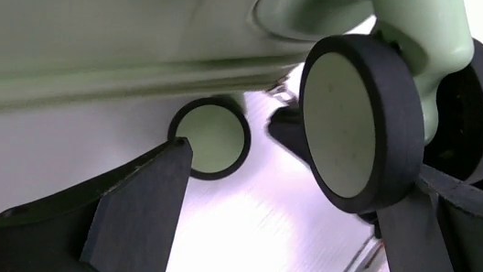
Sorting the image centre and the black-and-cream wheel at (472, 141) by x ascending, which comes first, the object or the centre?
the centre
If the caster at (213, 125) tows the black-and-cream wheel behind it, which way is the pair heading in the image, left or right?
left
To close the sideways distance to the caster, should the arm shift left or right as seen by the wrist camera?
left
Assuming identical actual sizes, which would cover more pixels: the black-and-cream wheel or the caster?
the black-and-cream wheel
